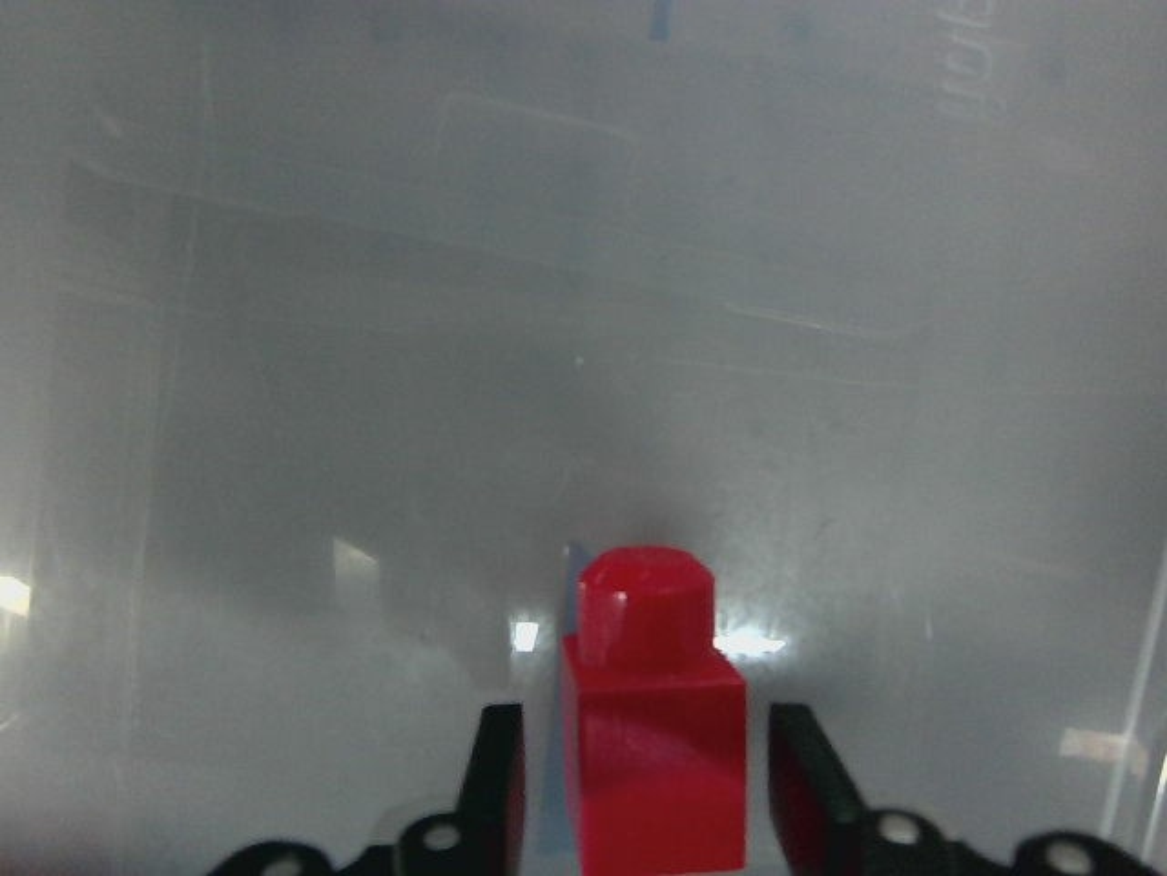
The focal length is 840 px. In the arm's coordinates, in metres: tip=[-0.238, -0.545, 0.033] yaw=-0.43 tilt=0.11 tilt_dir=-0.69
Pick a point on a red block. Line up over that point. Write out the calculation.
Red block: pixel (653, 703)
Spot straight below the gripper: (653, 744)
Gap right in the picture ≈ -0.001 m
Gap up in the picture ≈ 0.011 m
Picture right, in the arm's axes = (cos(yaw), sin(yaw)) = (cos(-0.43), sin(-0.43)) = (0.909, -0.417)
Picture up, in the arm's axes = (-sin(yaw), cos(yaw)) = (0.417, 0.909)
Move = gap right × picture right + gap up × picture up = -0.001 × (0.909, -0.417) + 0.011 × (0.417, 0.909) = (0.004, 0.010) m
Goal = tip + move = (-0.238, -0.545) + (0.004, 0.010) = (-0.234, -0.535) m
Distance to move = √(0.004² + 0.010²) = 0.011 m
Lined up already (within 0.02 m)? 0.011 < 0.02, so yes
